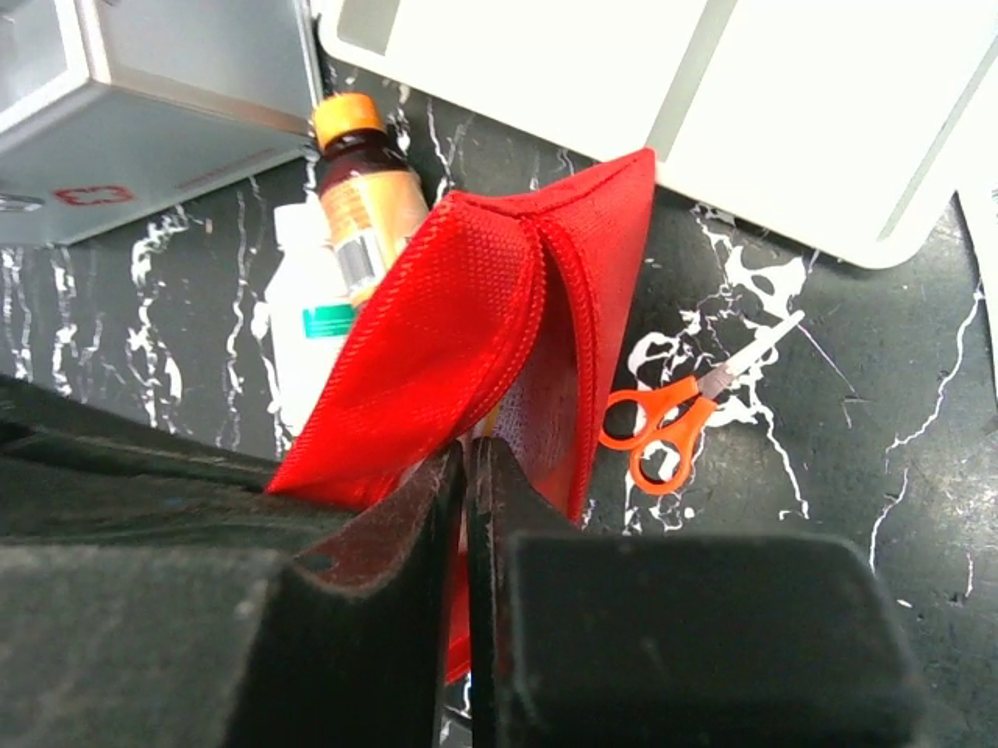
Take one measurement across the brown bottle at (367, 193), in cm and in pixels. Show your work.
Actual span ≈ 4.1 cm
Edge pixels: (323, 208), (417, 178)
Span in the image = √((417 - 323)² + (208 - 178)²) = 99 px
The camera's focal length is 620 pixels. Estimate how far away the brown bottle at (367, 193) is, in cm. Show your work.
Distance from the camera = focal length · actual span / span in the image = 620 · 4.1 / 99 = 25.7 cm
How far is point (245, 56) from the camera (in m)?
0.254
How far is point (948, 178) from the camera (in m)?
0.167
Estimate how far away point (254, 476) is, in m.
0.132
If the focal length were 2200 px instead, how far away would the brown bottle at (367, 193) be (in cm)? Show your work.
Distance from the camera = focal length · actual span / span in the image = 2200 · 4.1 / 99 = 91.1 cm
